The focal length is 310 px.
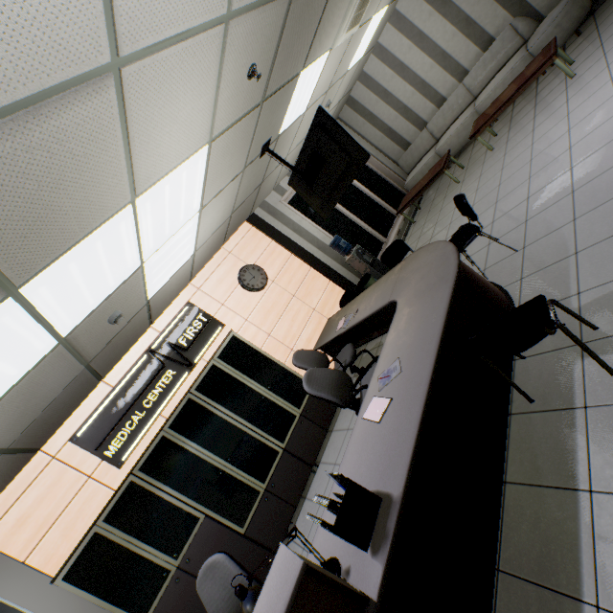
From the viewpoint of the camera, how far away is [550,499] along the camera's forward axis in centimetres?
180

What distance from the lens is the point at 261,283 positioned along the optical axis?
19.3ft

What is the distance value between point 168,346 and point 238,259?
2110mm

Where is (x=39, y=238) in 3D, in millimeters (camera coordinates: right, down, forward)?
(-1538, -389, 1768)

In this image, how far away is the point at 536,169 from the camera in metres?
4.16

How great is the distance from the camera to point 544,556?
1.67 m

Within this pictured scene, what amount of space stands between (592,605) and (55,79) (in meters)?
3.36

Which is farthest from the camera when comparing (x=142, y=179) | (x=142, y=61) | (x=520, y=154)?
(x=520, y=154)

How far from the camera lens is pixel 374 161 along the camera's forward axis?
902 centimetres

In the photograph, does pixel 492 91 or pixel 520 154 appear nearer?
pixel 520 154

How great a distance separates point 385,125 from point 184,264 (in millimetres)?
7362

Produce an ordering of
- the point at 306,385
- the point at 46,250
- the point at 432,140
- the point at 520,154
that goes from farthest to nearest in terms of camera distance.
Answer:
the point at 432,140, the point at 520,154, the point at 306,385, the point at 46,250

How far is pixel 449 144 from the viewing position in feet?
24.9

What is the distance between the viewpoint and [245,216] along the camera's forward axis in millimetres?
6152

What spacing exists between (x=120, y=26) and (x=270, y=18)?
165 cm

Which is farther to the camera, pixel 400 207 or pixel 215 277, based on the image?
pixel 400 207

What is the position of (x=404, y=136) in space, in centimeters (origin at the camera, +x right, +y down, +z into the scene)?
(278, -481, 868)

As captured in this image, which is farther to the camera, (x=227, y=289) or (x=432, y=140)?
(x=432, y=140)

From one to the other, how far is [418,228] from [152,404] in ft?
21.5

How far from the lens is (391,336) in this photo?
3.10 meters

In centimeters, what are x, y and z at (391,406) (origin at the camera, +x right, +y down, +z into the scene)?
(65, 77, 235)

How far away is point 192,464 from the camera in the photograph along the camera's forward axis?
3941mm

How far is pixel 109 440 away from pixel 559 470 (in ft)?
15.7
